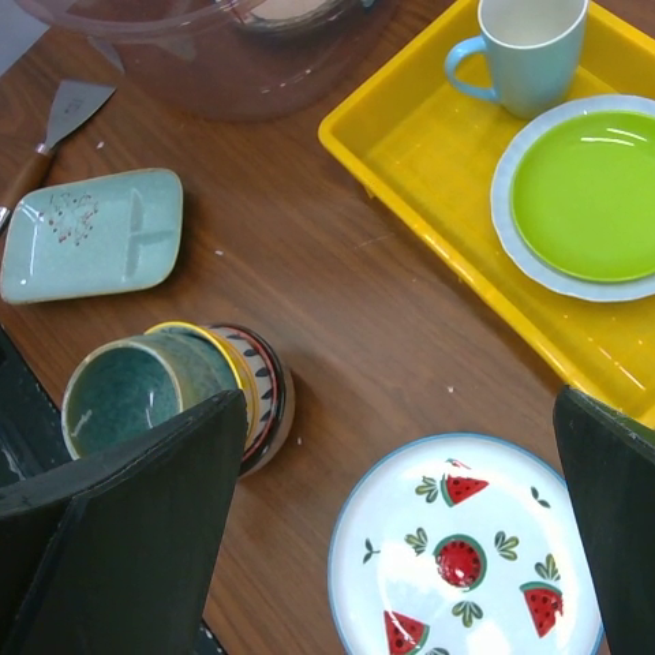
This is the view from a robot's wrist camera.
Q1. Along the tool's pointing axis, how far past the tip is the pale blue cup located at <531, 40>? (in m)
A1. Still 0.384 m.

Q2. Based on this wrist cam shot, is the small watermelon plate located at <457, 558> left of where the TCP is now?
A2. no

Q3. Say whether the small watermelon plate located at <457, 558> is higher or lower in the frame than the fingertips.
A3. The small watermelon plate located at <457, 558> is lower in the frame.

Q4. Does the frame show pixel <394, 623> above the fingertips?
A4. No.

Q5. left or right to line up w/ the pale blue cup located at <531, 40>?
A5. Looks like right.

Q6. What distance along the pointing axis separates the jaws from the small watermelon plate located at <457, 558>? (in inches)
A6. Looks like 1.9 in.

